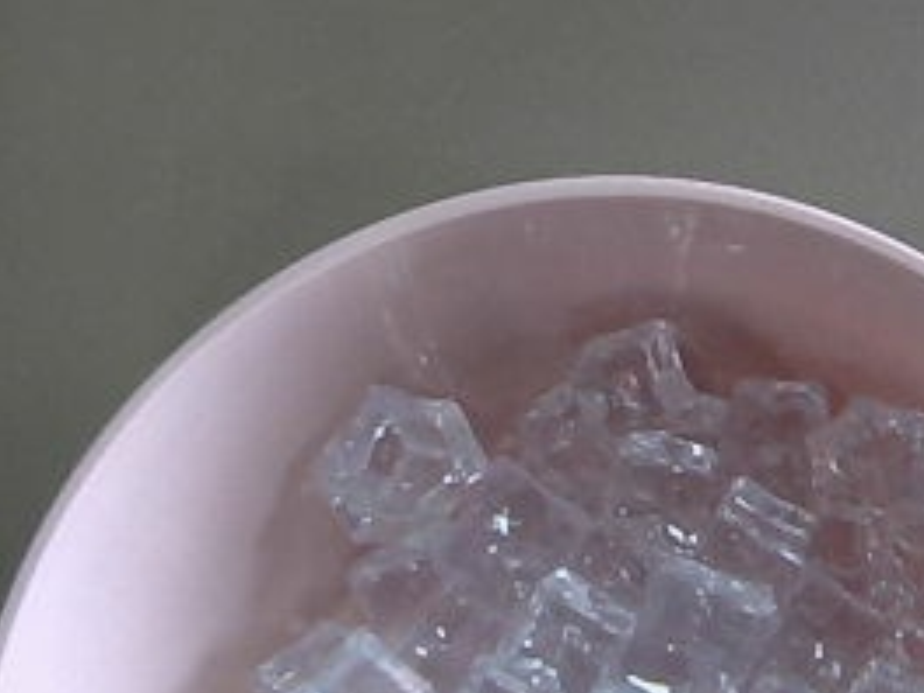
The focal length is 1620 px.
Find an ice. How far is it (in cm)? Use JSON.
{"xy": [404, 446], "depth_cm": 31.4}
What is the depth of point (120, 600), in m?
0.279
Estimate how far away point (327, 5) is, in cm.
36.8
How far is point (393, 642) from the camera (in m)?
0.305
